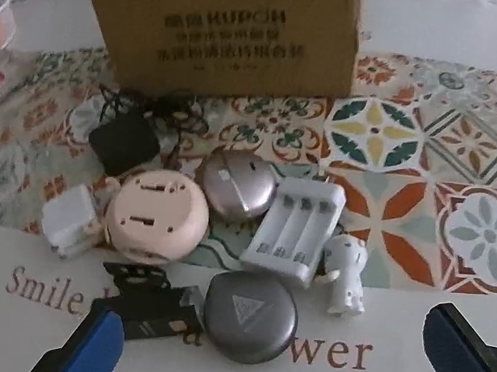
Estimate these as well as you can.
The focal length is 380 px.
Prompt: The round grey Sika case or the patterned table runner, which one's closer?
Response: the round grey Sika case

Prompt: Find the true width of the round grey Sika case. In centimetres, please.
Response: 5.3 cm

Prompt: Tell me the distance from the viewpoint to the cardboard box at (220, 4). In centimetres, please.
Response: 26.7 cm

